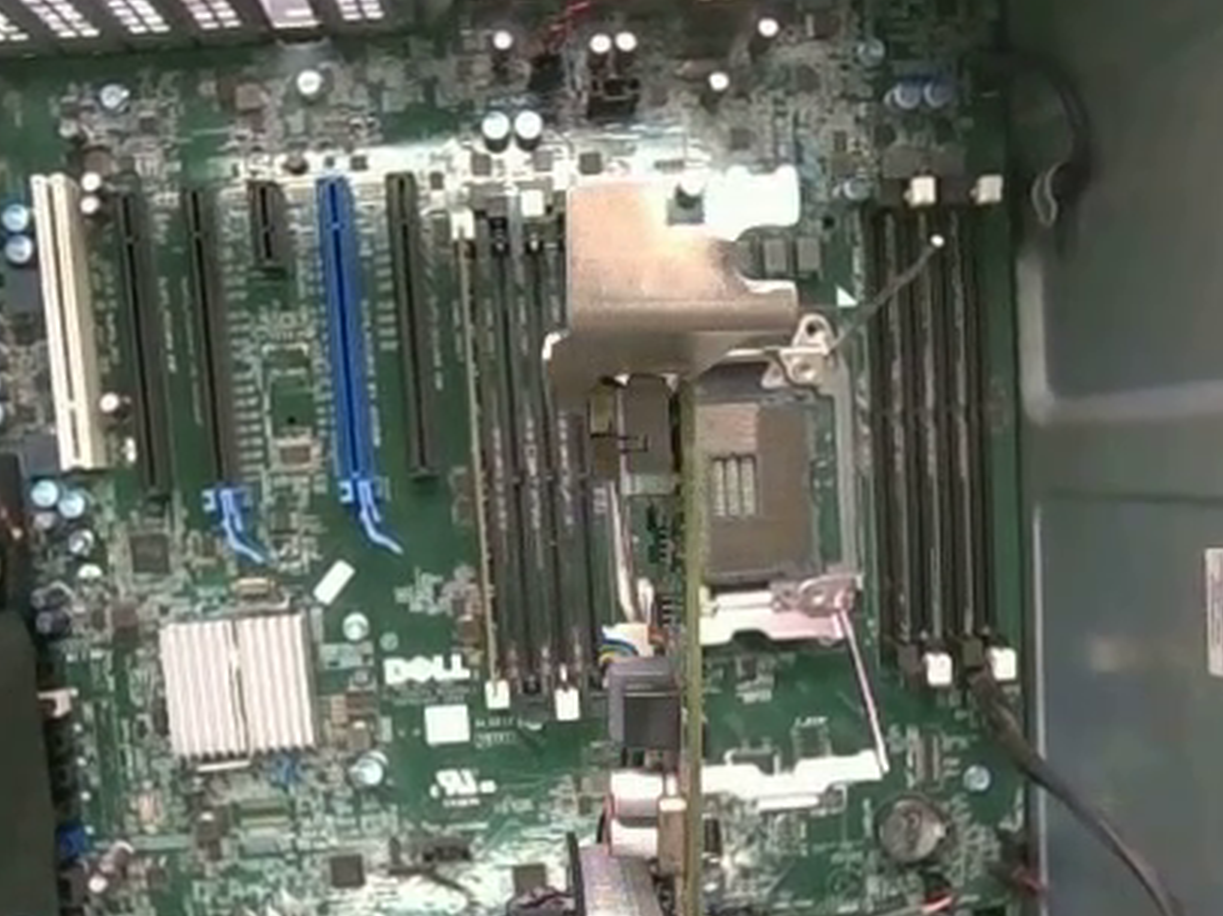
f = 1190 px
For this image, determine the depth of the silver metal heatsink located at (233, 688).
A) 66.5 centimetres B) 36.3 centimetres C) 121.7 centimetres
B)
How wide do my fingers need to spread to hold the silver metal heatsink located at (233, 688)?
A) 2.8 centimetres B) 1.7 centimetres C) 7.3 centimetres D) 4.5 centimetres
D)
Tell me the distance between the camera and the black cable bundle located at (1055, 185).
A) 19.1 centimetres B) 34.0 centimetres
B)
